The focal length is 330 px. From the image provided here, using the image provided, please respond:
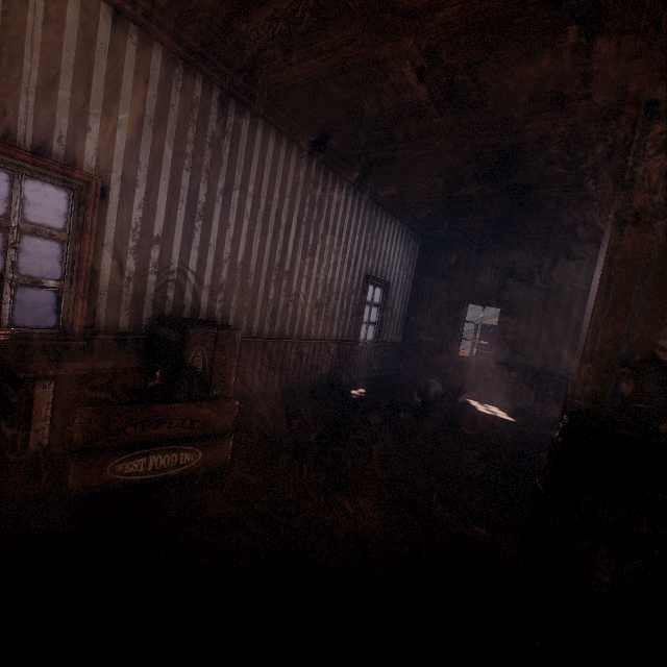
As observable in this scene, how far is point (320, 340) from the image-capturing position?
6.21 meters

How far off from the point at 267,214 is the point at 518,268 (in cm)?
592

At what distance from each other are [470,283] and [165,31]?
725cm

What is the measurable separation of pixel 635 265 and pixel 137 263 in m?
4.58

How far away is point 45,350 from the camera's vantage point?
2975 millimetres

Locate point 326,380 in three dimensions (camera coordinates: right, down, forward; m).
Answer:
(-0.13, 0.94, 6.60)

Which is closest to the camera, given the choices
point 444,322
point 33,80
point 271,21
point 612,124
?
point 33,80

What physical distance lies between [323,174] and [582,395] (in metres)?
4.69

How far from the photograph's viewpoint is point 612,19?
2463 millimetres

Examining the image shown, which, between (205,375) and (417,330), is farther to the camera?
(417,330)

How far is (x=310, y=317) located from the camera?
5.89 metres

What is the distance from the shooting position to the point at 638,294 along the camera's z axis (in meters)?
2.71

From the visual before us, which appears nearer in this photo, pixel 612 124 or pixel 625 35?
pixel 625 35

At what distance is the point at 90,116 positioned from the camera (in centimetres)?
295

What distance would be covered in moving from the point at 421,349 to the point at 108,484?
25.1ft

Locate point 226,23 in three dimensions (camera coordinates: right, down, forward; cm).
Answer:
(-100, -291, 313)

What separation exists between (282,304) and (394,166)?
293 cm

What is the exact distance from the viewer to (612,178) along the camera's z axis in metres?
4.30

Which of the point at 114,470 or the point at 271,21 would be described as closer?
the point at 114,470

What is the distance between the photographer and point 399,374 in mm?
9062

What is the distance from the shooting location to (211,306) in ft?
14.0

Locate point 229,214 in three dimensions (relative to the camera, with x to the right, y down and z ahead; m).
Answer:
(-1.32, -1.52, 4.23)

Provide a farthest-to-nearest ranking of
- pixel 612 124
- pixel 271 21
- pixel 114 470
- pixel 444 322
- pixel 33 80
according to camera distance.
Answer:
1. pixel 444 322
2. pixel 612 124
3. pixel 271 21
4. pixel 33 80
5. pixel 114 470
